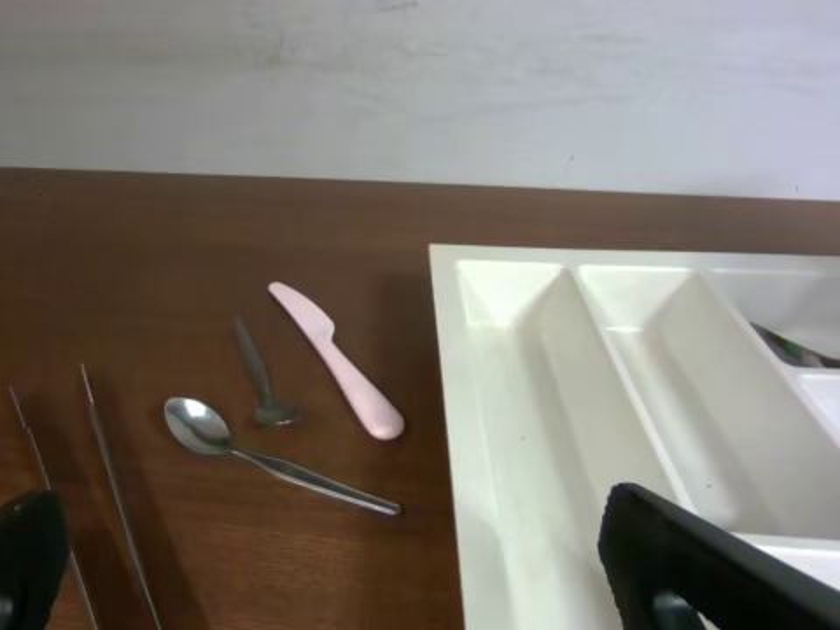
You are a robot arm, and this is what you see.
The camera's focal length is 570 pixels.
### For someone standing across from the camera and looking straight back at it, is the spoon at (198,427) to the right or left of the thin metal utensil at (34,448)? Answer in JSON.
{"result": "left"}

### Suppose the thin metal utensil at (34,448) is rotated so it points at the spoon at (198,427). Does it then point right or left in the camera's view? Answer in JSON.
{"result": "right"}

